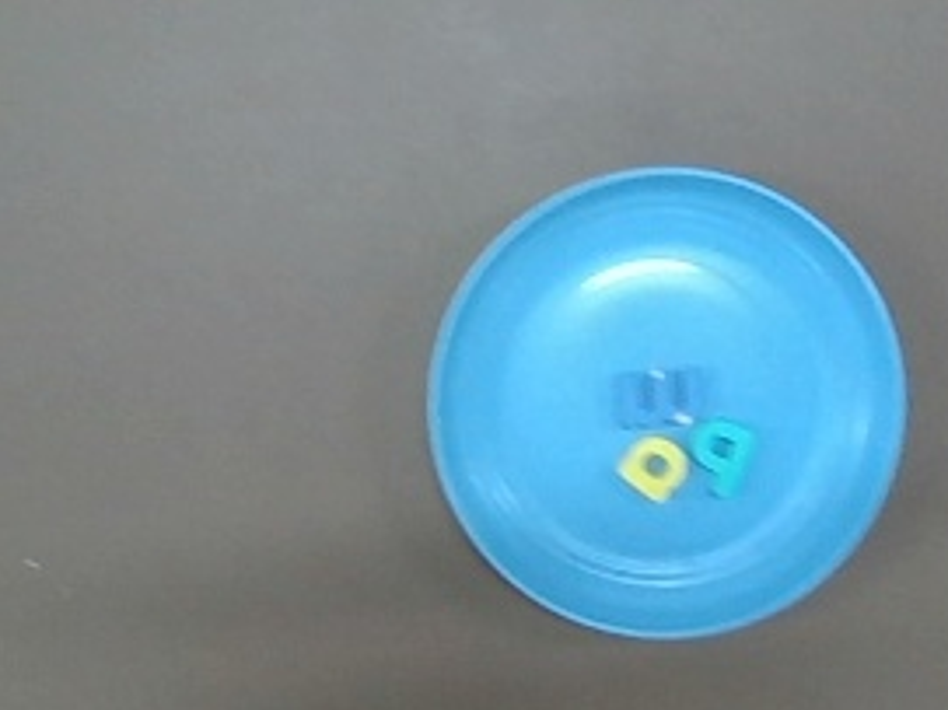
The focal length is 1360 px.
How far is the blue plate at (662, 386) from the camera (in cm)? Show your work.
Actual size: about 19.8 cm
Opposite edges: (428, 403), (904, 403)
Apparent size = 904 - 428 = 476 px
Distance from the camera = focal length * actual size / apparent size = 1360 * 19.8 / 476 = 56.6 cm
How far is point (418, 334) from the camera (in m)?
0.59
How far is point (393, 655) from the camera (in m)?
0.60
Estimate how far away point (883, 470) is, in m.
0.56
